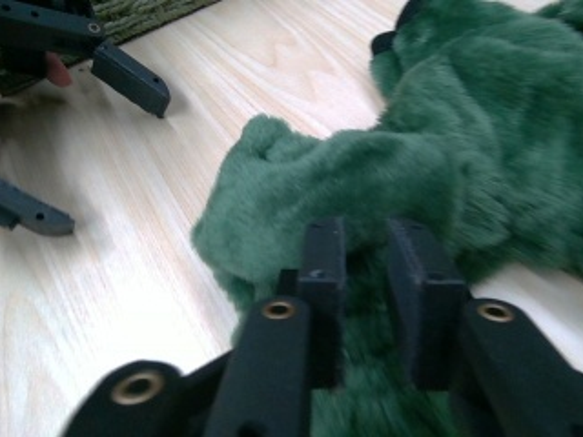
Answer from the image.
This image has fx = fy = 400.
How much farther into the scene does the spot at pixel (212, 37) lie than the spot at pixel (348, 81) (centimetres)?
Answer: 4.7 cm.
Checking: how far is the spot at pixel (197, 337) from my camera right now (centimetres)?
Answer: 15.4 cm.
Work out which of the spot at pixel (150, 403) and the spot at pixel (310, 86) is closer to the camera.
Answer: The spot at pixel (150, 403).
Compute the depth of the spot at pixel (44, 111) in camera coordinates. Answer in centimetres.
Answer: 25.3 cm.
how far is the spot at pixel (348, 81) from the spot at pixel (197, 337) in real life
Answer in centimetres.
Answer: 15.5 cm.
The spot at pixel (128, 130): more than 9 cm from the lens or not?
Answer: Yes.
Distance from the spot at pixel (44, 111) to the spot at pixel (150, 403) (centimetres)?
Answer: 25.4 cm.
